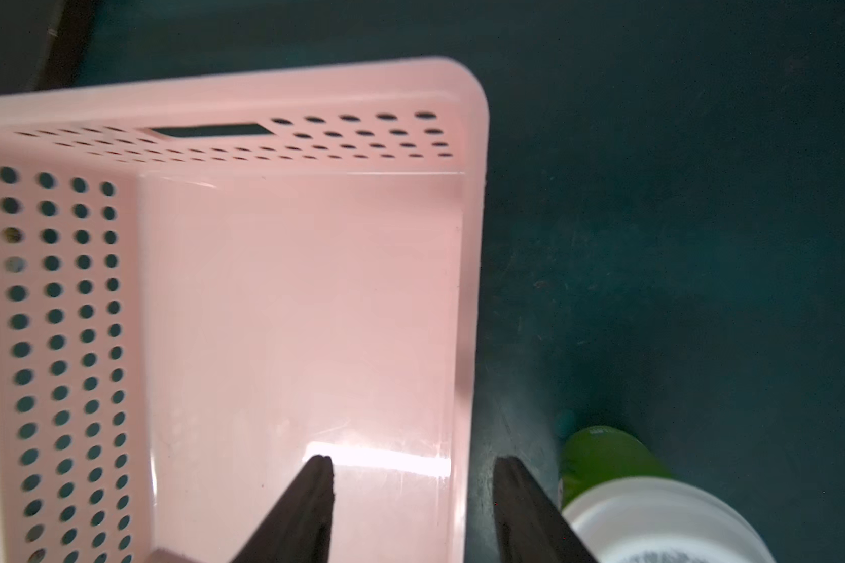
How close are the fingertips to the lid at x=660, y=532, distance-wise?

0.081m.

